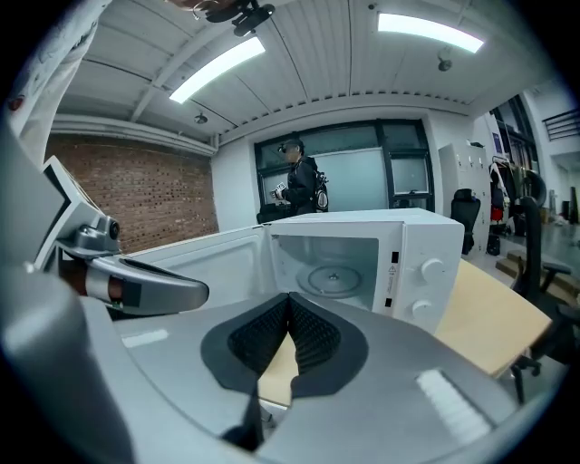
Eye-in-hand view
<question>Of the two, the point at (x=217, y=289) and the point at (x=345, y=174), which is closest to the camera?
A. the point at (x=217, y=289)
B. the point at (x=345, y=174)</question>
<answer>A.</answer>
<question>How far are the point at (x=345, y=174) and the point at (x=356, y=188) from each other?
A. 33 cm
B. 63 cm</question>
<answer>A.</answer>
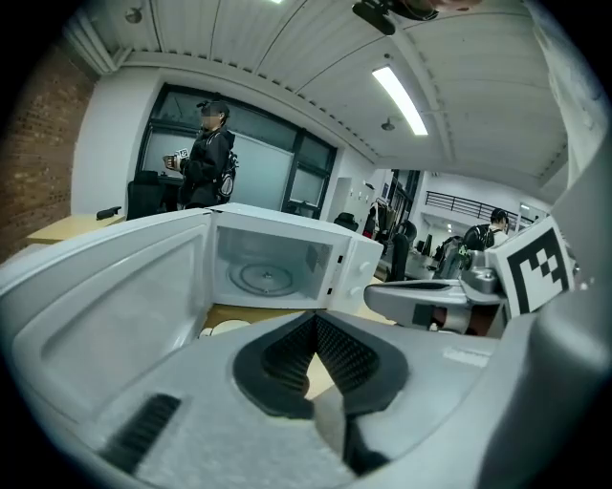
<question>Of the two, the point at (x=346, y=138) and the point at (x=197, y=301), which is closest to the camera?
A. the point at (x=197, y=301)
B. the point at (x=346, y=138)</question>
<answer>A.</answer>
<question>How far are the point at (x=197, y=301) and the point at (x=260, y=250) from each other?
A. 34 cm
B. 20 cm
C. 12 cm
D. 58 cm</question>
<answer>A.</answer>
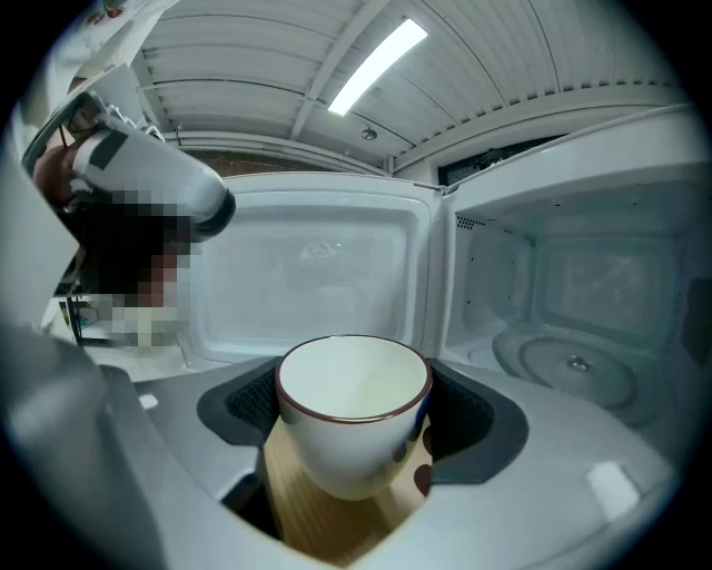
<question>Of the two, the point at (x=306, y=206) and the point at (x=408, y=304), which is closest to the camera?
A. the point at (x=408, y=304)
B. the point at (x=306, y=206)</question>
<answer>B.</answer>
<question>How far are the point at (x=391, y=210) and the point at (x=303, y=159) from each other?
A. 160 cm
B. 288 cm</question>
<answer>B.</answer>
